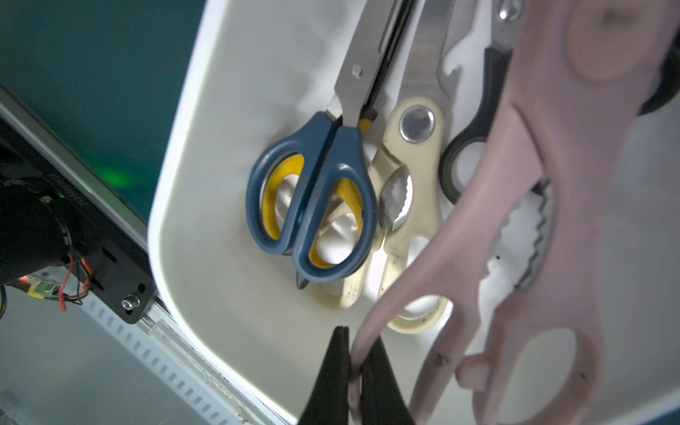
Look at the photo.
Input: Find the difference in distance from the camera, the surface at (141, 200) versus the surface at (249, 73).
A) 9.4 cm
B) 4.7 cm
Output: A
